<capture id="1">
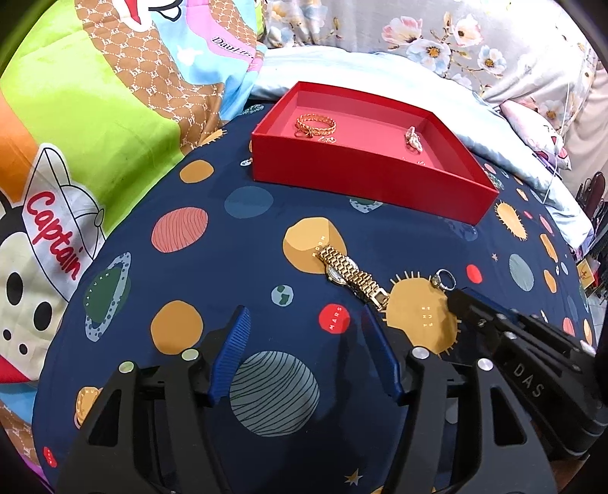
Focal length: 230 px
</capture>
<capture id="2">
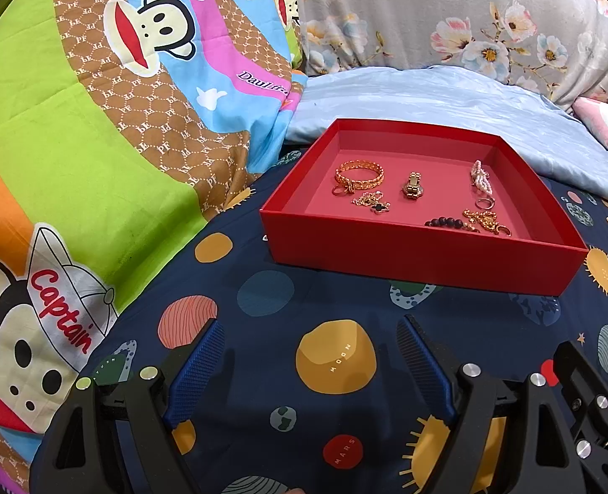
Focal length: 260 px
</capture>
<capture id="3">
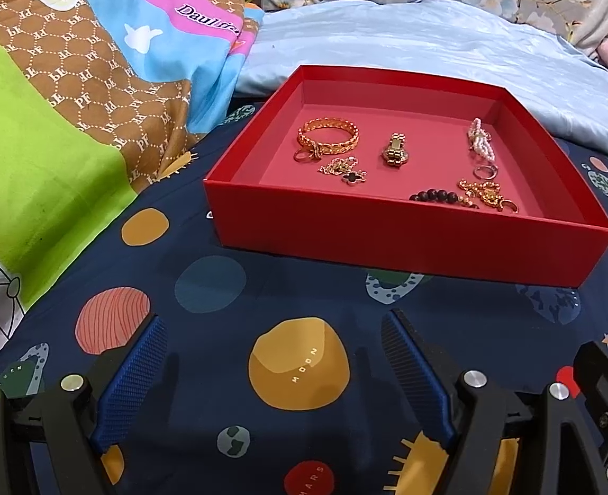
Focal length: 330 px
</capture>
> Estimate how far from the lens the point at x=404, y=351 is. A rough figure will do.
9 cm
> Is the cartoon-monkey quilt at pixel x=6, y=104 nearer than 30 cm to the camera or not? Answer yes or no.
yes
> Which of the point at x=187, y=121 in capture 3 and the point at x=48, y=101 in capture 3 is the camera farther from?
the point at x=187, y=121 in capture 3
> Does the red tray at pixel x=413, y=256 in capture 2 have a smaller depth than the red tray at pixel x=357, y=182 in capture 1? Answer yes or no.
yes
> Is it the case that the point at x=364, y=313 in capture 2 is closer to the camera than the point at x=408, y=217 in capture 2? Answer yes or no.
yes
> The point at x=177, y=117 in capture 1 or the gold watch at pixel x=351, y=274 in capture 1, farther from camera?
the point at x=177, y=117 in capture 1
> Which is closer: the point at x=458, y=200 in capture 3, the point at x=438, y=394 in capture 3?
the point at x=438, y=394 in capture 3
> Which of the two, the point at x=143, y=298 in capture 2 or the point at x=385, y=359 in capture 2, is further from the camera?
the point at x=143, y=298 in capture 2
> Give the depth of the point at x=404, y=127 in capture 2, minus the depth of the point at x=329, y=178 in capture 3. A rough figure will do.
6 cm
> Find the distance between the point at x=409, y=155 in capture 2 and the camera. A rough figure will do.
32 cm
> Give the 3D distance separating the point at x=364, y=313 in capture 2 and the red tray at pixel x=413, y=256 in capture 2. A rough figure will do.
5 cm
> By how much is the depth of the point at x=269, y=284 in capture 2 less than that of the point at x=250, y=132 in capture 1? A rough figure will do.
9 cm
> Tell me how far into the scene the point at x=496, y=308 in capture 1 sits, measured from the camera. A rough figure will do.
11 cm
